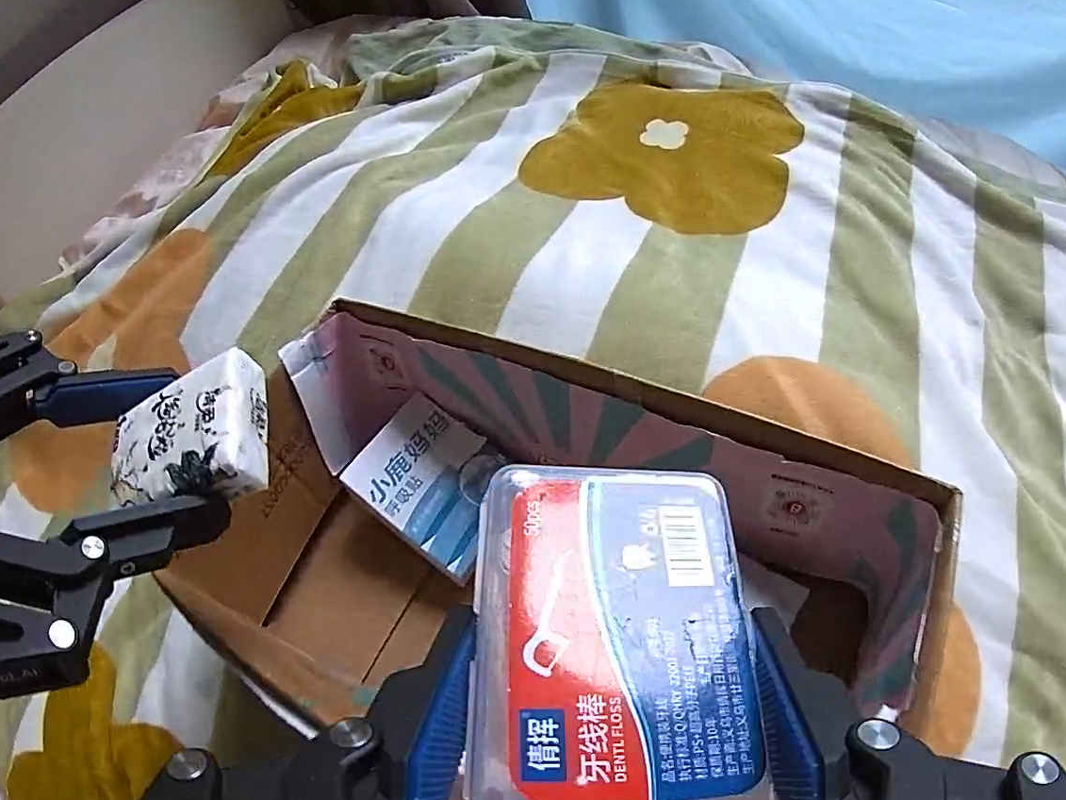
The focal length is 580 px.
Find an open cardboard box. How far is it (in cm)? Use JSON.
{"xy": [940, 549], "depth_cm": 18.4}
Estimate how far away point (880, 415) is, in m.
0.315
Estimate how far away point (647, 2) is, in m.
0.718
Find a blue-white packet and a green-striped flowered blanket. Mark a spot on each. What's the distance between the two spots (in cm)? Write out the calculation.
Blue-white packet: pixel (421, 502), depth ≈ 28.5 cm
Green-striped flowered blanket: pixel (1034, 304), depth ≈ 37.6 cm
Offset in the image plane ≈ 48.1 cm
Depth offset = 37.6 - 28.5 = 9.1 cm
Distance = sqrt(offset in the image plane^2 + depth offset^2) = sqrt(48.1^2 + 9.1^2) = 49.0 cm
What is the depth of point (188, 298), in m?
0.373
